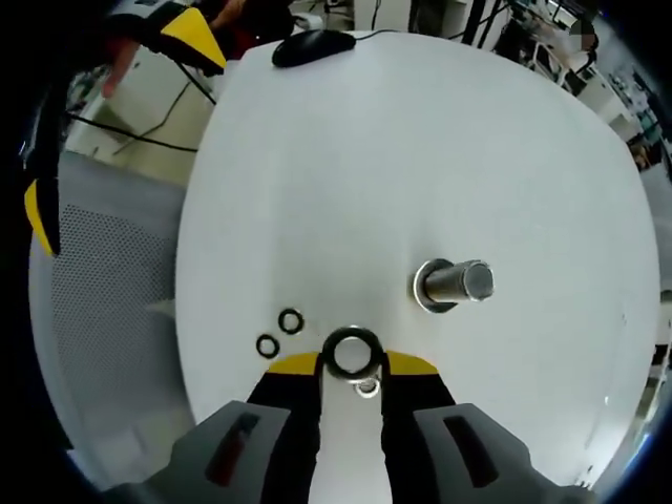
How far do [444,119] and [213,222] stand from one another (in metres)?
0.229

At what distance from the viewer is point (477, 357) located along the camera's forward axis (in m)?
0.132

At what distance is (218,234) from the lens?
16.1cm

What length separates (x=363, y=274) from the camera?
0.148m

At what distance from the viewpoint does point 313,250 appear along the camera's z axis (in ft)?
0.501

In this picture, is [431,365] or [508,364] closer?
[431,365]

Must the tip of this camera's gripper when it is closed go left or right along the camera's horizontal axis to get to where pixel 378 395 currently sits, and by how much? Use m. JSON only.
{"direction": "right", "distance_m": 0.020}

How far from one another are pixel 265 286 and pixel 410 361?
10.8cm

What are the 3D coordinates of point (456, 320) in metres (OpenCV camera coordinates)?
(0.079, 0.045, 0.138)

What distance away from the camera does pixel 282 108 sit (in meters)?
0.179

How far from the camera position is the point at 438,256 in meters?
0.146

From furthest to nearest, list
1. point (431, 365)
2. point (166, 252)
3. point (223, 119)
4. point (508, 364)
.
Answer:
point (223, 119)
point (166, 252)
point (508, 364)
point (431, 365)

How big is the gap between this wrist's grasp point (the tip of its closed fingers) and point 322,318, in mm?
33

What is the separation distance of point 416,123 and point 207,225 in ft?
0.667

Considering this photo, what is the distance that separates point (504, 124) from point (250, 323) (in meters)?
0.312

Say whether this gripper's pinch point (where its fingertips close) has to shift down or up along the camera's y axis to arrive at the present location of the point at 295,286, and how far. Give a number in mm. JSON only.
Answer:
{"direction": "up", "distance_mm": 42}

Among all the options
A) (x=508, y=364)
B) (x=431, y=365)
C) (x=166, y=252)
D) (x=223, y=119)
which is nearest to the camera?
(x=431, y=365)

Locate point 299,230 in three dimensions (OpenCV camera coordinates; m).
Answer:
(-0.031, -0.019, 0.156)

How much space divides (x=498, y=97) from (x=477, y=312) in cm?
26.0

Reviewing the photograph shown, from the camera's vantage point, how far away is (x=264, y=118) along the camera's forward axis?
0.179 m

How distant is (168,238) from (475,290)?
0.241m

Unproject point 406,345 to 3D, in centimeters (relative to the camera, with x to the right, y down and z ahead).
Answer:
(4.3, 6.0, 13.8)

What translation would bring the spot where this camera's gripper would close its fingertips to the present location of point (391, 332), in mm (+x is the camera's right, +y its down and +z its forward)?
(28, -12, 15)

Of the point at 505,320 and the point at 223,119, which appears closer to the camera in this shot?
the point at 505,320

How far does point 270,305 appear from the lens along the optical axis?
148 mm

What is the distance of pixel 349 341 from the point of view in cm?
13.0

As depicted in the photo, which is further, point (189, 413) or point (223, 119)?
point (223, 119)
